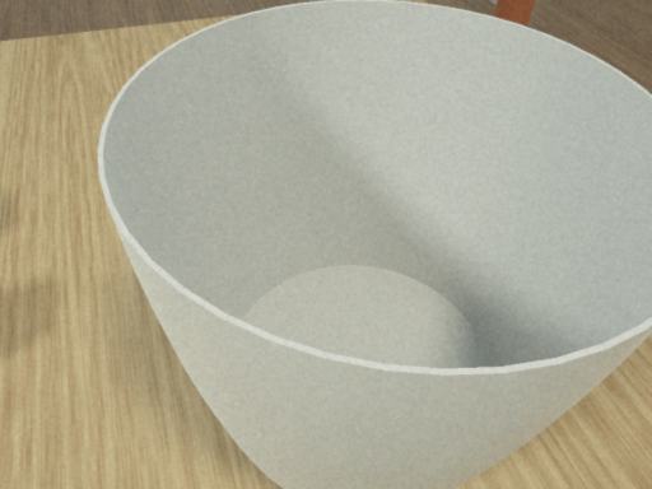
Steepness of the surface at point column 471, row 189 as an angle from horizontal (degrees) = 83°
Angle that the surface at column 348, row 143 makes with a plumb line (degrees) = 7°
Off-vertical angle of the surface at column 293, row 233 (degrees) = 10°
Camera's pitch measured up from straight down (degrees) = 43°
